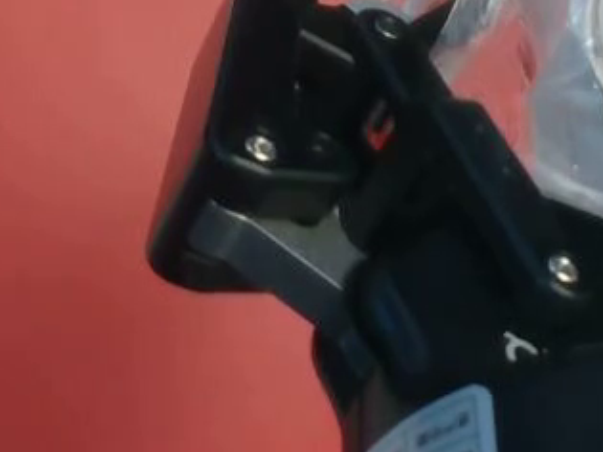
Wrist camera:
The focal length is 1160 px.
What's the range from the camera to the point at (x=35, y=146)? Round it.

Roughly 19 inches

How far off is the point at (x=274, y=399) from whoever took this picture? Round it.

Roughly 20 inches

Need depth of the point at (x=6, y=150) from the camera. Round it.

Roughly 19 inches

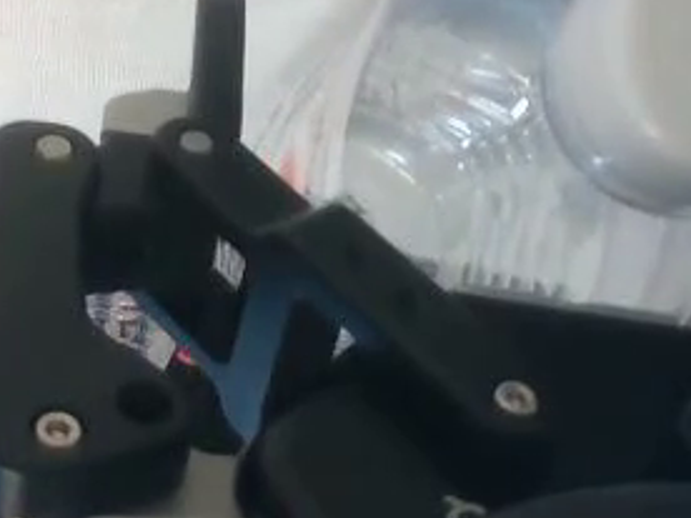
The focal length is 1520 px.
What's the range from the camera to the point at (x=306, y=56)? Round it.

Roughly 13 inches

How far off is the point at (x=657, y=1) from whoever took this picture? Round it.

Roughly 7 inches

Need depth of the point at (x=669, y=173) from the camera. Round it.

Roughly 7 inches

